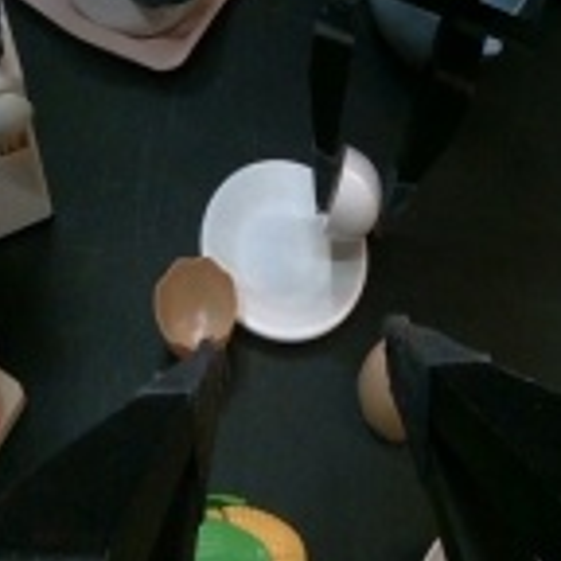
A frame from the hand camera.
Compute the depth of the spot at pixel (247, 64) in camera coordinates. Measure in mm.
470 millimeters

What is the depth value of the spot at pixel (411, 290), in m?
0.399 meters

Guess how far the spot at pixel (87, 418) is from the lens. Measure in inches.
13.5 inches

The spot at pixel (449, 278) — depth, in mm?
405 millimeters

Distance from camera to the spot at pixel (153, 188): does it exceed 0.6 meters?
no

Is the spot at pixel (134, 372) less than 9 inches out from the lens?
no

